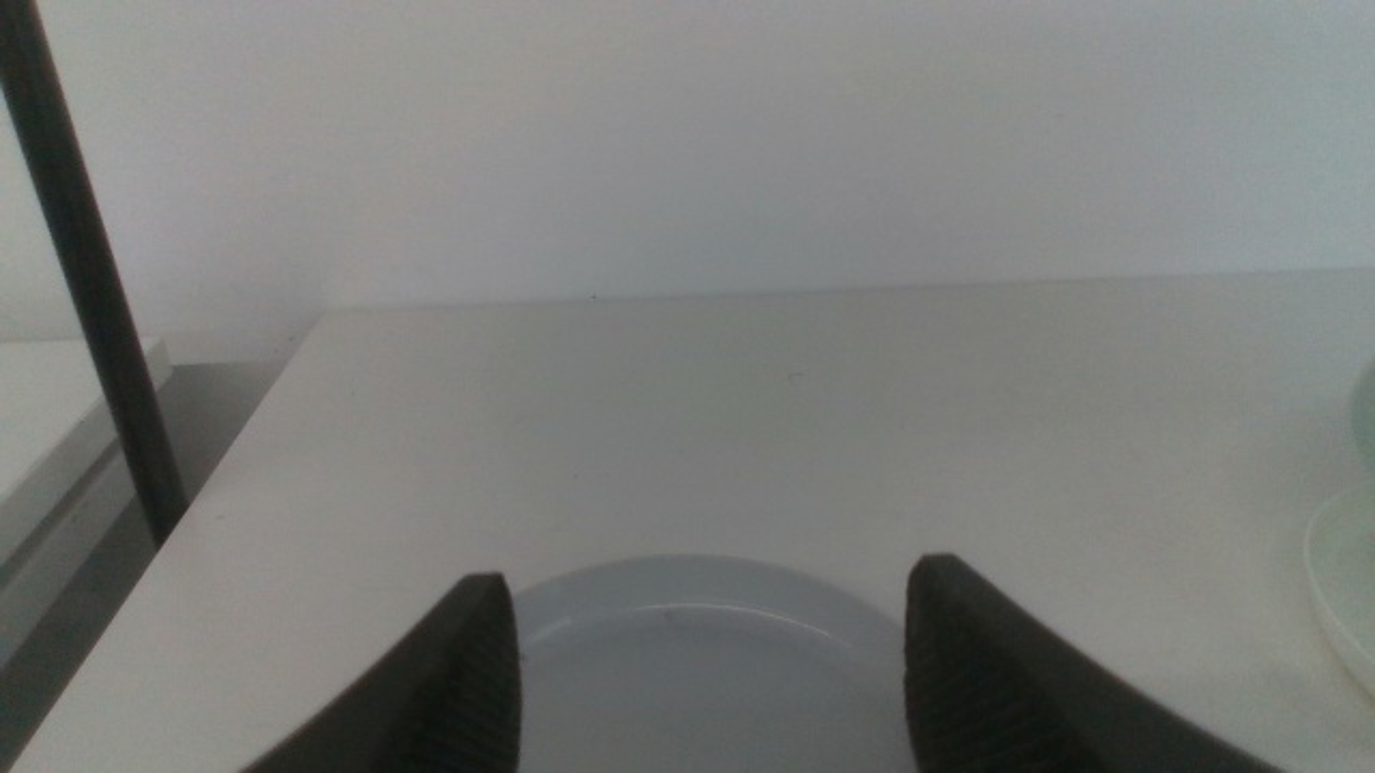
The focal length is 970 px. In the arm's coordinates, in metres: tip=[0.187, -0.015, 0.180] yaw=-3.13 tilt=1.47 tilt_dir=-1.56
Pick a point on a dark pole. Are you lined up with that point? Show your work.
Dark pole: pixel (87, 282)
Where the gripper would land if lowered straight down: below the picture
Gap right in the picture ≈ -0.245 m
Gap up in the picture ≈ 0.281 m
Picture right, in the arm's axes = (cos(yaw), sin(yaw)) = (cos(-3.13), sin(-3.13)) = (-1.000, -0.012)
Picture up, in the arm's axes = (-sin(yaw), cos(yaw)) = (0.012, -1.000)
Move = gap right * picture right + gap up * picture up = -0.245 * (-1.000, -0.012) + 0.281 * (0.012, -1.000) = (0.248, -0.278) m
New position = tip + move = (0.187, -0.015) + (0.248, -0.278) = (0.435, -0.293) m
Distance to move = sqrt(0.248^2 + (-0.278)^2) = 0.373 m
Lined up (within 0.02 m)? 0.373 >= 0.02, so no
